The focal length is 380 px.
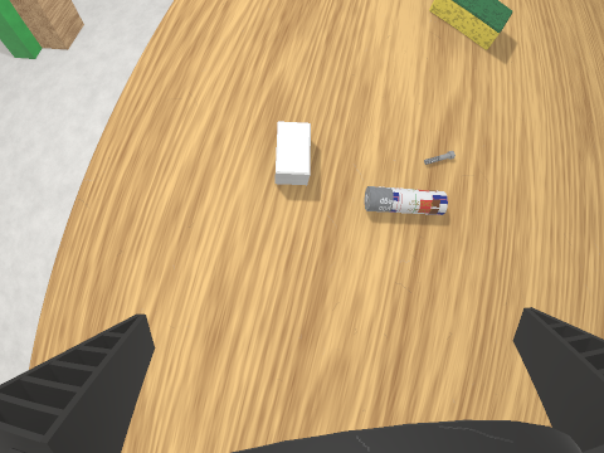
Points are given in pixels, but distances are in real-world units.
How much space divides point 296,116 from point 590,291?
35.9 centimetres

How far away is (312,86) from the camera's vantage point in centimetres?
34.9

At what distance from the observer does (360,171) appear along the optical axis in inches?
13.03

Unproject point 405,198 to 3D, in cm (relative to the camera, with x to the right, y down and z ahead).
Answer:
(8.6, -2.3, 30.6)

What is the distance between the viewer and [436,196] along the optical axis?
0.309m

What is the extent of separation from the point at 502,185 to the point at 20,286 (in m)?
1.417

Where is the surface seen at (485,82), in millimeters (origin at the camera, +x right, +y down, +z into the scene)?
(205, -162, 373)

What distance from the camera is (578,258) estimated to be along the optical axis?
33.1cm

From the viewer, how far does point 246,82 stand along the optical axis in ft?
1.130

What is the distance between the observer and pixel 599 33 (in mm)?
437

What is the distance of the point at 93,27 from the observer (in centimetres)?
135.3

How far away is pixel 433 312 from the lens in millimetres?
306

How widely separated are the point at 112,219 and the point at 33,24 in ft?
4.959

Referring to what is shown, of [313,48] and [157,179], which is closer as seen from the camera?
[157,179]

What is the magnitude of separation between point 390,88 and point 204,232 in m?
0.226
